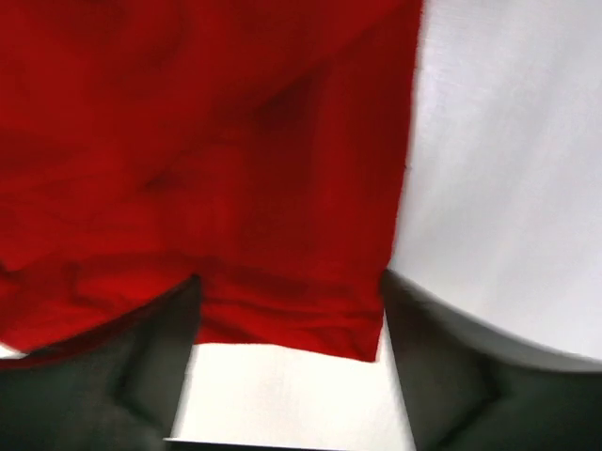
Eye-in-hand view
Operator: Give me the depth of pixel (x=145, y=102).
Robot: 11.1 centimetres
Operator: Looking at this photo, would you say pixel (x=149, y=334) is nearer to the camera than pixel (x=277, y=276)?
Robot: Yes
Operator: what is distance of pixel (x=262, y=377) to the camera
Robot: 18.2 centimetres
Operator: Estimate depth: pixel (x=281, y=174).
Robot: 12.7 centimetres
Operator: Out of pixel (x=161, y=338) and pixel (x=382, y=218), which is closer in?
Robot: Pixel (x=161, y=338)
